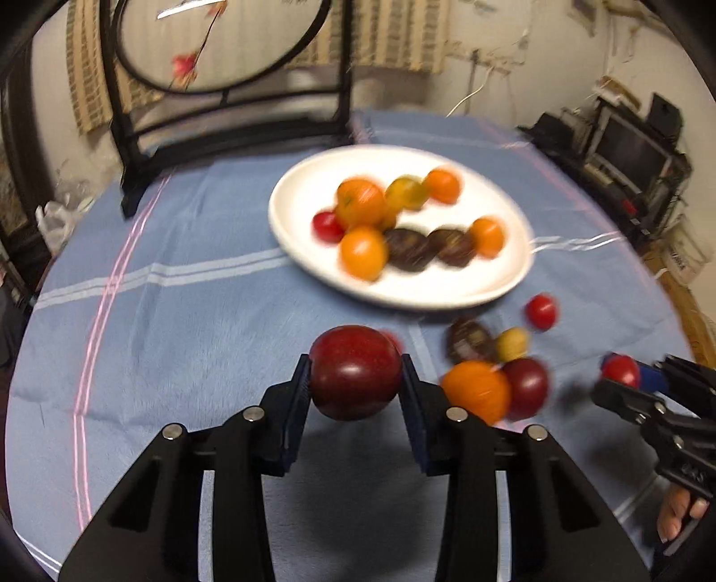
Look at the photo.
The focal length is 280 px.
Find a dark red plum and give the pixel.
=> (356, 371)
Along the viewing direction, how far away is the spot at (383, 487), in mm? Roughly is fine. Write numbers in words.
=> one hundred twenty-nine millimetres
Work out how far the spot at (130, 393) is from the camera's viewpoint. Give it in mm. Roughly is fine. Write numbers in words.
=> one hundred forty-six millimetres
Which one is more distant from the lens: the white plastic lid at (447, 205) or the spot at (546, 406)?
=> white plastic lid not found
